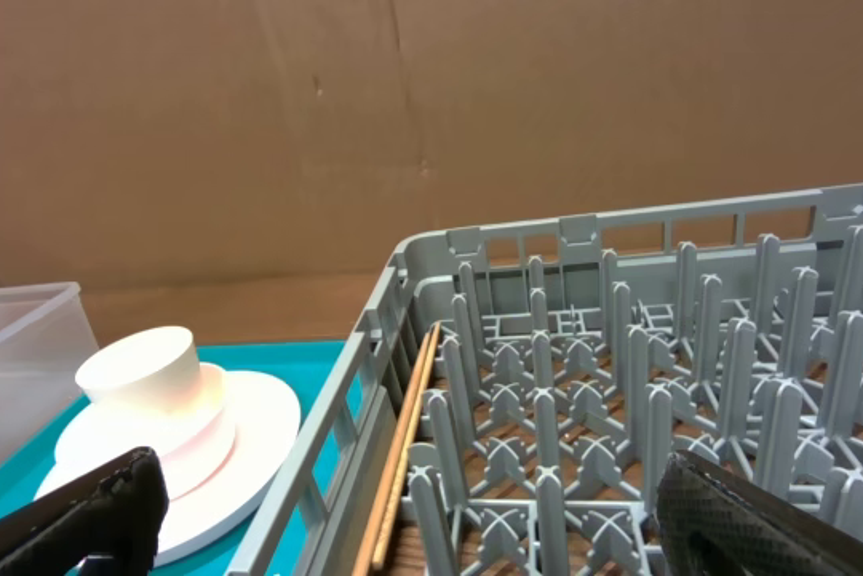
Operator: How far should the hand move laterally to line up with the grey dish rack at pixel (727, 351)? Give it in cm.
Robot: 17.5 cm right, more or less.
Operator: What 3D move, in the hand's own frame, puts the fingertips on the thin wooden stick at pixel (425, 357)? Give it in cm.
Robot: You'd move 1.1 cm right, 15.8 cm down and 29.0 cm forward.
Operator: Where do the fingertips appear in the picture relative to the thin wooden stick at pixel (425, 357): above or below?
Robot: In the picture, the fingertips are below the thin wooden stick at pixel (425, 357).
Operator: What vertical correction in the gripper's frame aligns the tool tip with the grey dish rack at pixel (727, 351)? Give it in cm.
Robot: For the arm to point straight at the grey dish rack at pixel (727, 351), its up/down shift in the gripper frame is 8.0 cm down.
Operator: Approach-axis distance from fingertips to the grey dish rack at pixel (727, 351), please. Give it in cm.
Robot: Around 17.4 cm to go.
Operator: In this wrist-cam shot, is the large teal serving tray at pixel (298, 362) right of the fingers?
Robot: no
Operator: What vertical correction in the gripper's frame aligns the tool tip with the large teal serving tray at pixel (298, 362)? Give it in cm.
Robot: The gripper should go 19.9 cm down.
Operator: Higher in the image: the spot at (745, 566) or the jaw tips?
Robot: The jaw tips are higher in the image.
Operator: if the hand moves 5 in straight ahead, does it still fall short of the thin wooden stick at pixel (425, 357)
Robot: yes
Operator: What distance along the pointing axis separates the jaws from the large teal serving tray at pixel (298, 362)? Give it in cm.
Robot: 34.4 cm along the approach axis.
